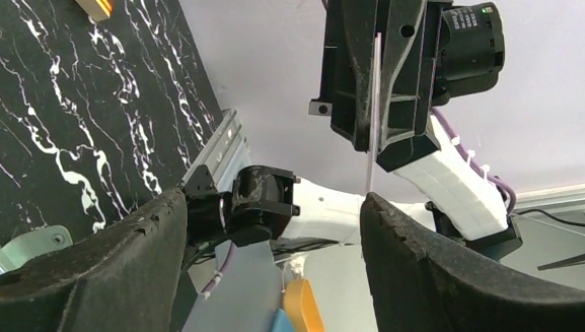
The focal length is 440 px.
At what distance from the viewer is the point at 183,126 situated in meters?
0.628

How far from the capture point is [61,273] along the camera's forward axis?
76 millimetres

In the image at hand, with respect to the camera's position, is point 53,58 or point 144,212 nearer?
point 144,212

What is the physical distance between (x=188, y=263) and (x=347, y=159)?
15.62 inches

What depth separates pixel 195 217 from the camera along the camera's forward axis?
0.549m

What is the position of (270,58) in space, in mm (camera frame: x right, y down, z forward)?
(-39, -186, 751)

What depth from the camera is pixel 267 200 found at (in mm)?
513

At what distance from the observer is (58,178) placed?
38.4 cm

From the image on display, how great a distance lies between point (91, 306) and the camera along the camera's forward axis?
0.243 feet

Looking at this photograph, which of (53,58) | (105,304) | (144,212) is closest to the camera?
(105,304)

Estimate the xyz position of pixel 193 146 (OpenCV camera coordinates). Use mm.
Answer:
(-147, -29, 645)

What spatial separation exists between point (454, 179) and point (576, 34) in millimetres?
396

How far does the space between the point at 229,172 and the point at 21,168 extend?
0.419 m

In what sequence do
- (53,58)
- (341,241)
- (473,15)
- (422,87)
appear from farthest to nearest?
(341,241)
(53,58)
(473,15)
(422,87)

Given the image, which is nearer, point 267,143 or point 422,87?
point 422,87

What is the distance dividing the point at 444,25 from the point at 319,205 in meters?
0.272

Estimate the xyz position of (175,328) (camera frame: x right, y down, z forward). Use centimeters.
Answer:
(-13.8, 19.1, 52.2)

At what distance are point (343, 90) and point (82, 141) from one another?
279mm

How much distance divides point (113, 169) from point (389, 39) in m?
0.333

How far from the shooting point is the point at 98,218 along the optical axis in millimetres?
426

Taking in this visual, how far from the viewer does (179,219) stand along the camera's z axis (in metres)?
0.140

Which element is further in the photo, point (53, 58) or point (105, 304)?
point (53, 58)

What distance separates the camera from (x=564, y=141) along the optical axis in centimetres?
76.6
